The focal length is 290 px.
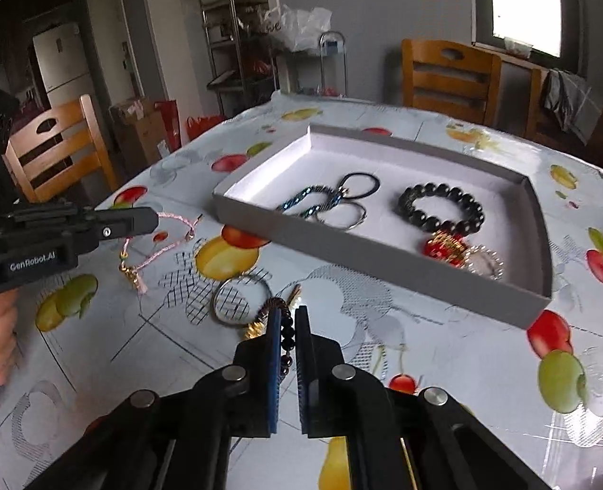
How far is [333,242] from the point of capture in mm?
213

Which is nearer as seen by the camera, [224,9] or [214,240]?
[214,240]

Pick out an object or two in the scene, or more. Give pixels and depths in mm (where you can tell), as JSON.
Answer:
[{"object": "silver ring bangle", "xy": [241, 300]}, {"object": "pink cord bracelet", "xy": [156, 256]}, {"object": "black bead bracelet", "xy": [440, 209]}, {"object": "red charm", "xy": [445, 247], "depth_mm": 217}, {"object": "shallow grey box", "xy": [364, 247], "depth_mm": 200}, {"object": "small-bead black bracelet", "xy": [285, 328]}]

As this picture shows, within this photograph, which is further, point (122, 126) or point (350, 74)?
point (122, 126)

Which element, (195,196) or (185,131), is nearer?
(195,196)

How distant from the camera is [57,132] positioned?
0.772 meters

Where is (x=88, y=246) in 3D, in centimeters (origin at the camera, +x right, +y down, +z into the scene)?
(-12.0, 0.1, 13.3)

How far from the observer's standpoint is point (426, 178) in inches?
12.34

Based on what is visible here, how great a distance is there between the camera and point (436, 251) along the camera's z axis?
0.705ft

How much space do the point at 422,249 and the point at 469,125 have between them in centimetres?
38.8

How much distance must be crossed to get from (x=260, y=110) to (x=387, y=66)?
854mm

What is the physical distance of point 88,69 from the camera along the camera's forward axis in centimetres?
208.8

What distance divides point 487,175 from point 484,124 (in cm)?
93.6

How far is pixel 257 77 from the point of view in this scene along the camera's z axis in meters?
2.252

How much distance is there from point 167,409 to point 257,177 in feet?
0.882

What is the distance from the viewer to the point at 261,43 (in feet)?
6.989

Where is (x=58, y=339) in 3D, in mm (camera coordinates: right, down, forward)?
(-212, 84, 181)

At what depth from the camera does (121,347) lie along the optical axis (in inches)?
7.07
